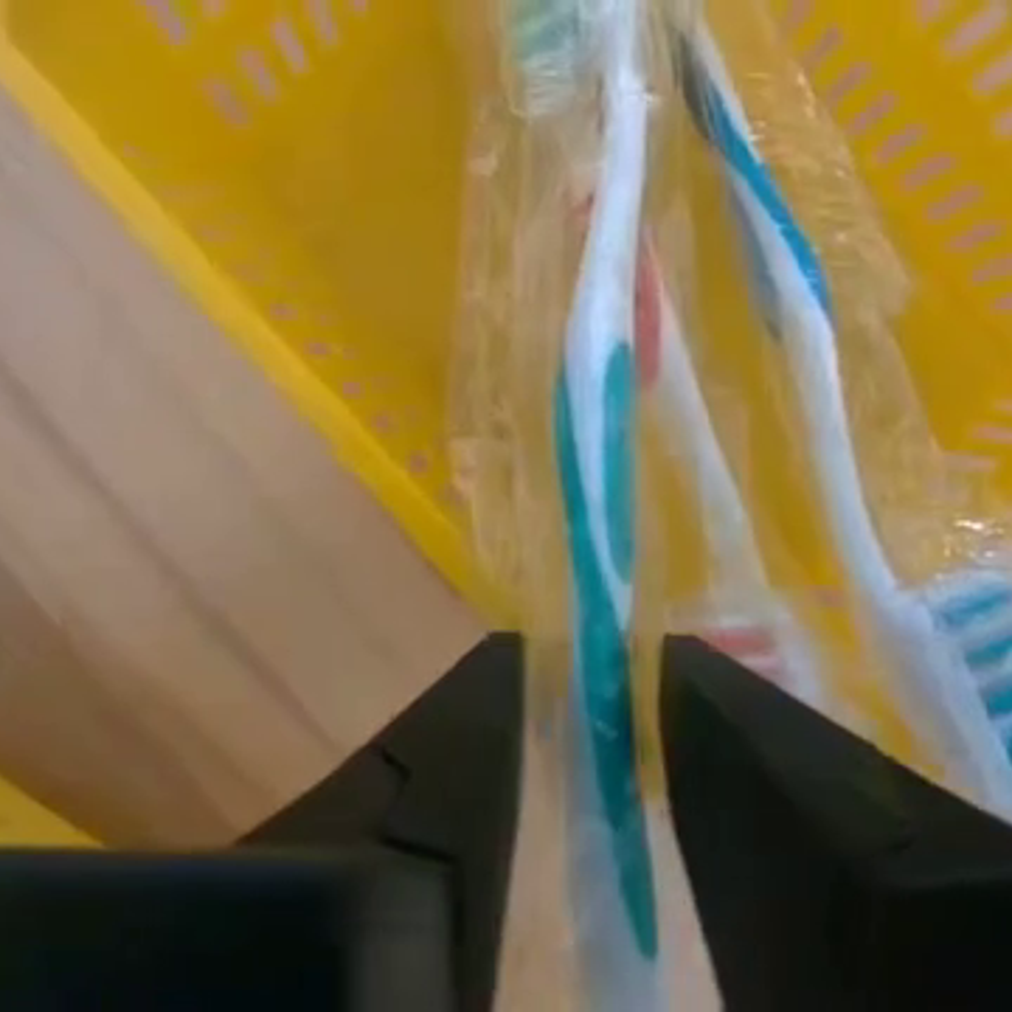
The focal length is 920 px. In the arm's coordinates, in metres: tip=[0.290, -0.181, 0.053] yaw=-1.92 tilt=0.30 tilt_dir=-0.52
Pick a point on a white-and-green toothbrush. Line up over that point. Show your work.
White-and-green toothbrush: at (597, 423)
Spot straight below the gripper: (610, 667)
Gap right in the image ~ -0.002 m
Gap up in the image ~ 0.029 m
Image right, in the arm's axes = (cos(yaw), sin(yaw)) = (cos(-1.92), sin(-1.92)) = (-0.342, -0.940)
Image up, in the arm's axes = (-sin(yaw), cos(yaw)) = (0.940, -0.342)
Move = gap right * image right + gap up * image up = -0.002 * (-0.342, -0.940) + 0.029 * (0.940, -0.342) = (0.028, -0.008) m
New position = tip + move = (0.290, -0.181) + (0.028, -0.008) = (0.318, -0.189) m
Length of the move = sqrt(0.028**2 + (-0.008)**2) = 0.029 m
Already lined up (within 0.02 m)? 0.029 >= 0.02, so no
